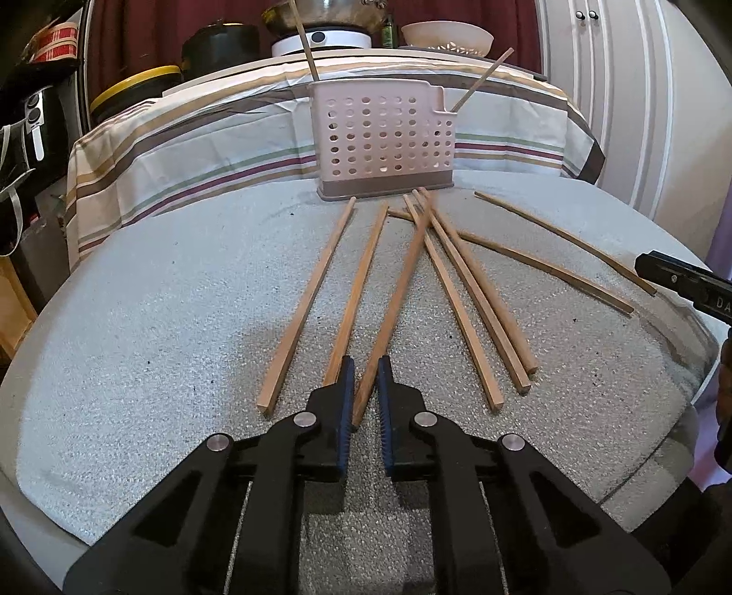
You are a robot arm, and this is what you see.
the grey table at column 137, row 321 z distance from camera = 0.16 metres
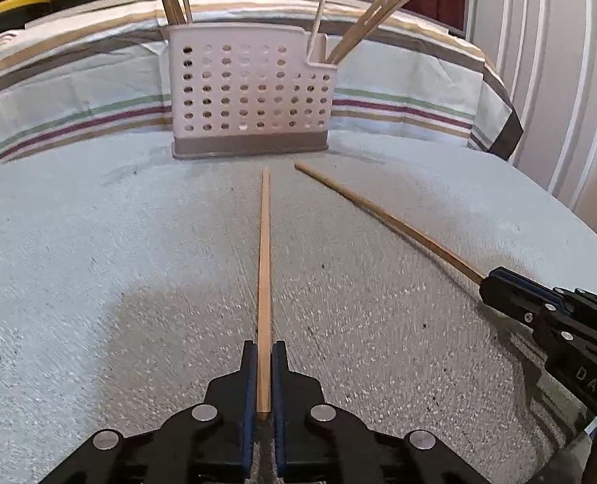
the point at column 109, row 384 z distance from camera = 0.11 metres
